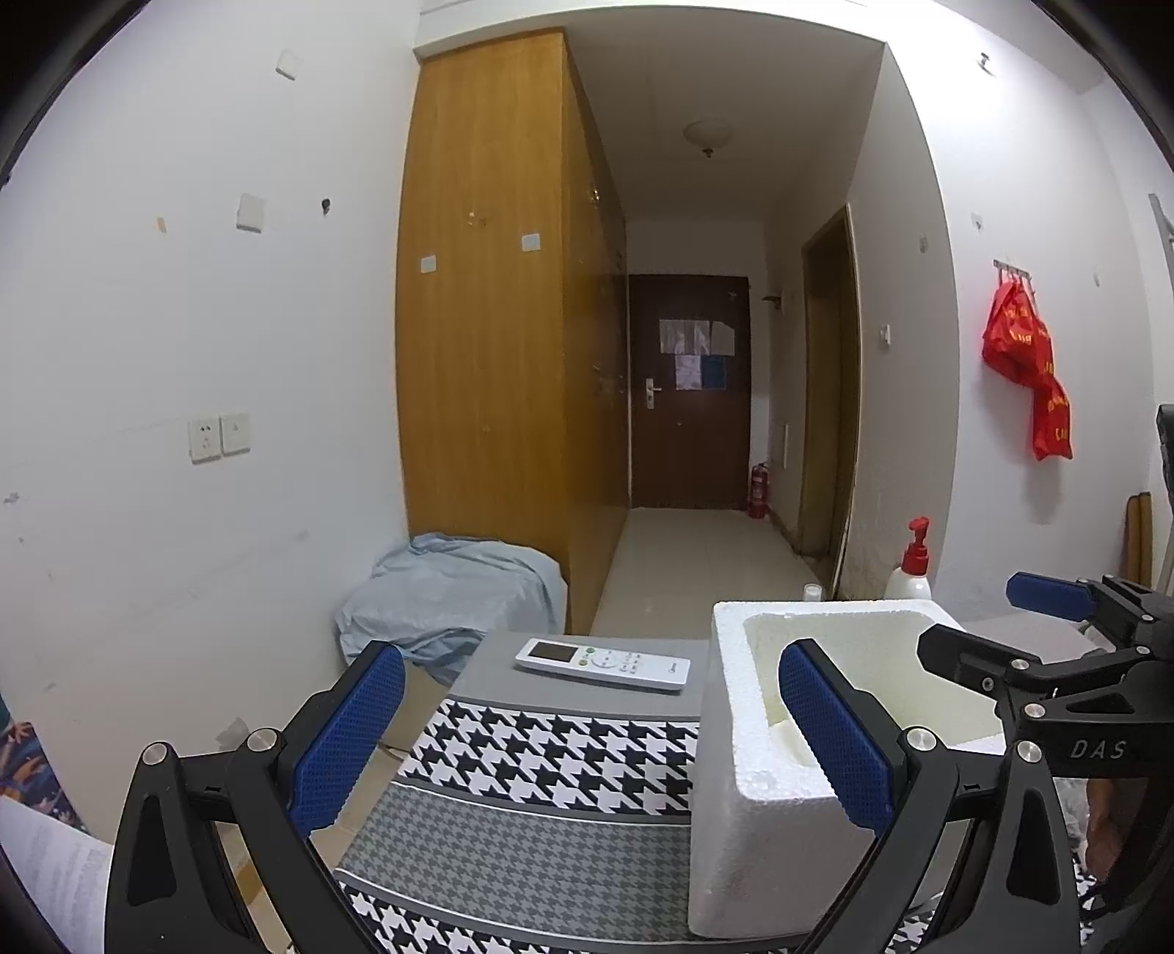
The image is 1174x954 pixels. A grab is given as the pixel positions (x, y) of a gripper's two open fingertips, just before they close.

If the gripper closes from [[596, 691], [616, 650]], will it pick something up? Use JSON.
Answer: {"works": true}

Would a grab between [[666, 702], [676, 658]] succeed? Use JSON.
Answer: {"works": false, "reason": "off_balance"}

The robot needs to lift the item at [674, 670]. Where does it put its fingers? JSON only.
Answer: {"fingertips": [[559, 679], [597, 643]]}

